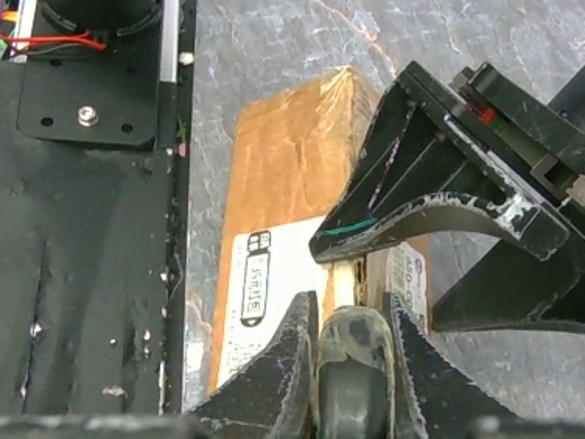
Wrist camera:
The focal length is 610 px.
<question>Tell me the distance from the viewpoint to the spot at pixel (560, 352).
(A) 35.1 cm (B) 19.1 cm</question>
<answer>A</answer>
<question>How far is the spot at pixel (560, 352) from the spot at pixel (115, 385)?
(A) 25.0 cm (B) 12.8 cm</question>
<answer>A</answer>
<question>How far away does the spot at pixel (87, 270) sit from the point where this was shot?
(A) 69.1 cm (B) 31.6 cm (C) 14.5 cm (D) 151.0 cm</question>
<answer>B</answer>
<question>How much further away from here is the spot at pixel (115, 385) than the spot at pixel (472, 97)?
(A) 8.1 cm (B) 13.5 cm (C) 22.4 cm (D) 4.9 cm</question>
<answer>A</answer>
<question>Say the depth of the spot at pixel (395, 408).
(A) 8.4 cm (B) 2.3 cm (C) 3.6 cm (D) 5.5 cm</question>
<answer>A</answer>
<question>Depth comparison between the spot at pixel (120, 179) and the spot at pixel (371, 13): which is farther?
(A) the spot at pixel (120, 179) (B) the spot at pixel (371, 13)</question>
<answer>B</answer>
